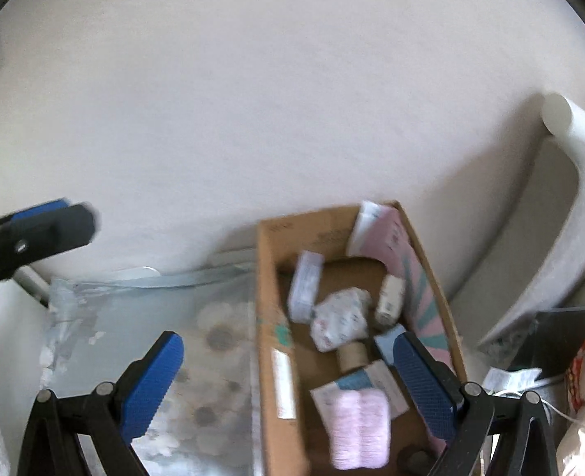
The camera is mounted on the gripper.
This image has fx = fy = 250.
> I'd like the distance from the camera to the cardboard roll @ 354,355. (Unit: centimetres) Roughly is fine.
Approximately 24 cm.
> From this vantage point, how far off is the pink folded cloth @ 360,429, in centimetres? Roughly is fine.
The depth is 16 cm.
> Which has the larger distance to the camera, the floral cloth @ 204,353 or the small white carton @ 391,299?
The floral cloth, it's more distant.
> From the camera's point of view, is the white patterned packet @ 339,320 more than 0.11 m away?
Yes
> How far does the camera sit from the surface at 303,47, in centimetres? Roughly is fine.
Depth: 18 cm.
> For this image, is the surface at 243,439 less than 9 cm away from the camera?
No
